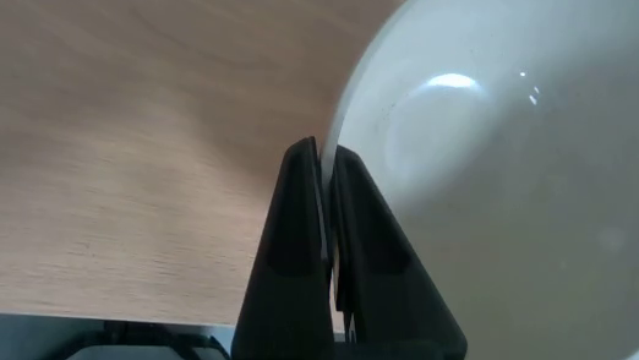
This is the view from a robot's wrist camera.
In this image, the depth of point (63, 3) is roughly 11.2 cm.
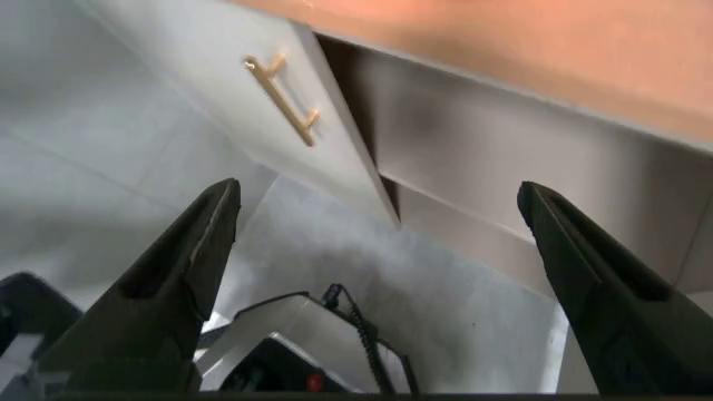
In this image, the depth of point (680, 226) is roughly 42.2 cm.
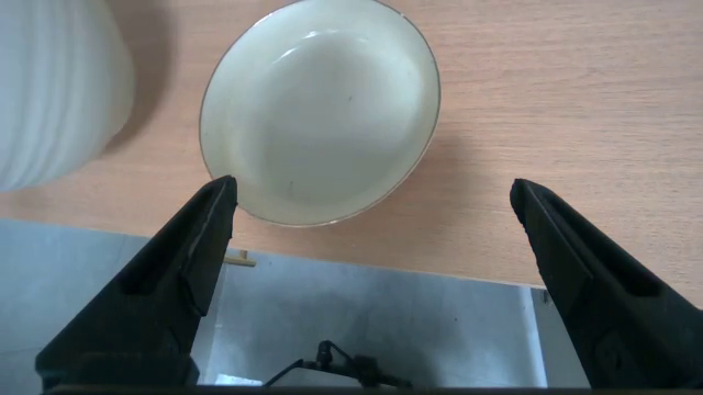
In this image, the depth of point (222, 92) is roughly 23.3 cm.
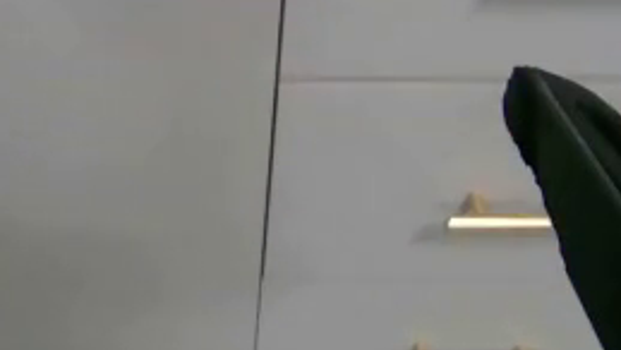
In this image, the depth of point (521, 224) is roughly 64.0 cm.
